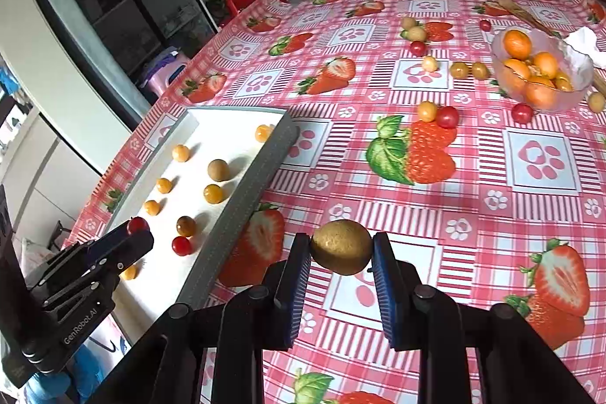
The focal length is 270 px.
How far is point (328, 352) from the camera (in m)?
0.16
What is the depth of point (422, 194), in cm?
21.3
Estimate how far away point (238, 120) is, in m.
0.33
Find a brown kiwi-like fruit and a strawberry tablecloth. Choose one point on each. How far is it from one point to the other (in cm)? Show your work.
Brown kiwi-like fruit: pixel (342, 247), depth ≈ 11.1 cm
Strawberry tablecloth: pixel (477, 181), depth ≈ 20.3 cm
Gap in the image plane ≈ 11.7 cm
Depth gap = 20.3 - 11.1 = 9.2 cm
Distance = sqrt(gap in the image plane^2 + depth gap^2) = sqrt(11.7^2 + 9.2^2) = 14.9 cm
